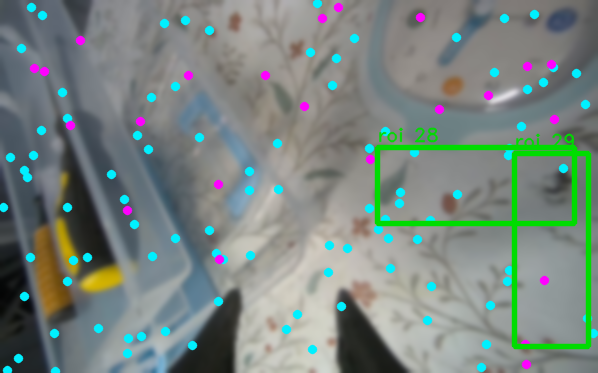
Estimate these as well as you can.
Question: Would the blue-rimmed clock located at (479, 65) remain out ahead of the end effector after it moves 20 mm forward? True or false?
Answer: True.

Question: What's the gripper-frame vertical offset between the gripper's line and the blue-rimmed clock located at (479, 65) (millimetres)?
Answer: up 89

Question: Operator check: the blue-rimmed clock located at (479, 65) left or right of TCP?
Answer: right

